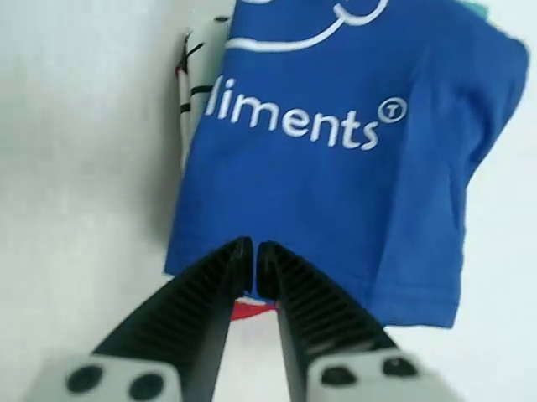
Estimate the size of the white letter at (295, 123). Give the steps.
Actual size ≈ 1.4 cm
Opposite edges: (295, 109), (295, 136)
Size in the image = 136 − 109 = 27 px
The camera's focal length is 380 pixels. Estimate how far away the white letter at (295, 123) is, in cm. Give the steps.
Depth = focal length × actual size / size in the image = 380 × 1.4 / 27 = 19.7 cm
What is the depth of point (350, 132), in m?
0.198
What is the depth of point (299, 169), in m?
0.191
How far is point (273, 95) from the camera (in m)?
0.191
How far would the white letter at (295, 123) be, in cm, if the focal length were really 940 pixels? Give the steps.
Depth = focal length × actual size / size in the image = 940 × 1.4 / 27 = 48.7 cm
